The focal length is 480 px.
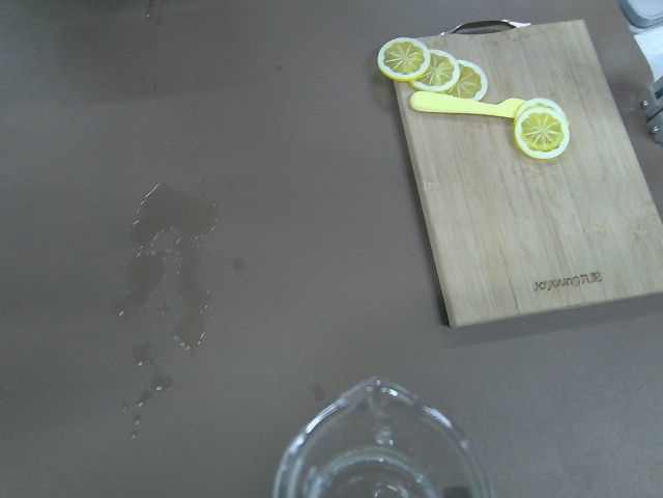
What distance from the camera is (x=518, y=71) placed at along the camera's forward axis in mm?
544

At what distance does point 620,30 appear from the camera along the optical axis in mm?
588

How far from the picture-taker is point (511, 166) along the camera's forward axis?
1.659 feet

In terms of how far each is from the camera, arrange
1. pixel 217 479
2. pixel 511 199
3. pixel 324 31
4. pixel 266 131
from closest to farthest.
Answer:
pixel 217 479 → pixel 511 199 → pixel 266 131 → pixel 324 31

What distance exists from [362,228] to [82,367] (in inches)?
11.74

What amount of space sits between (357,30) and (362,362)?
1.273 ft

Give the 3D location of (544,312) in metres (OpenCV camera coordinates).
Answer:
(0.210, 0.065, 0.476)

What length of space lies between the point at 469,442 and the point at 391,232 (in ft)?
0.695

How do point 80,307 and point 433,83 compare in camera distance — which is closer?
point 80,307

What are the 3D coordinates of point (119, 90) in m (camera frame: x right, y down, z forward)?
(-0.239, -0.176, 0.537)

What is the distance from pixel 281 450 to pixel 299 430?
0.024 meters

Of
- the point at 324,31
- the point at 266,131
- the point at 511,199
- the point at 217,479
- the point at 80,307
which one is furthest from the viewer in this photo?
the point at 324,31

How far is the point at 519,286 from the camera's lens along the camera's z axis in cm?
46.5

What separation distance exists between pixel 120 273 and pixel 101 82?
0.748 feet

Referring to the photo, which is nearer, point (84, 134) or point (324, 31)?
point (84, 134)

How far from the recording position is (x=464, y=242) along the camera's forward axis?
0.478m

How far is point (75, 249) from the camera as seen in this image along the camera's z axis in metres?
0.479

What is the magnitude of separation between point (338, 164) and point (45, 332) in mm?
333

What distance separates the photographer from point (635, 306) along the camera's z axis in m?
0.481

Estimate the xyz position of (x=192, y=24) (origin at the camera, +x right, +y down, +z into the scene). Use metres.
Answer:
(-0.167, -0.265, 0.569)

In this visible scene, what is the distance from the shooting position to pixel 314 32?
1.877 feet

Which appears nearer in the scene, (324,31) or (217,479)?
(217,479)

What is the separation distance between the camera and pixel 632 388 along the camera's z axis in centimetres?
45.6
